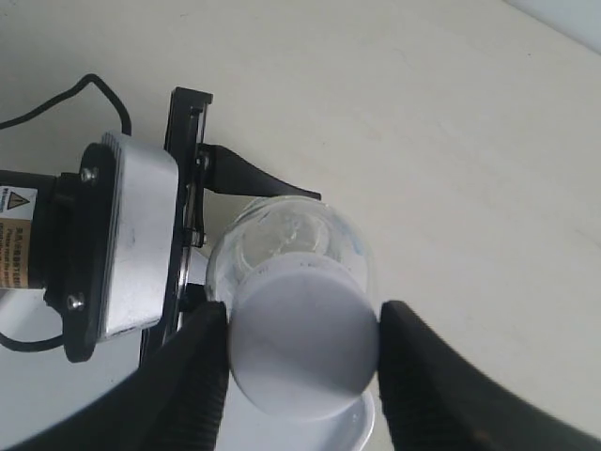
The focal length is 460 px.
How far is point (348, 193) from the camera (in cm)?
36.0
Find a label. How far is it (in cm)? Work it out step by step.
Pixel: (17, 201)
Opposite edges: (18, 187), (18, 287)
Apparent span = 287 - 187 = 100 px
True span ≈ 4.1 cm
Distance from the camera = focal length * true span / apparent span = 460 * 4.1 / 100 = 18.9 cm
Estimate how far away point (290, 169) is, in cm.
36.2
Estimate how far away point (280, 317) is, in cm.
10.5
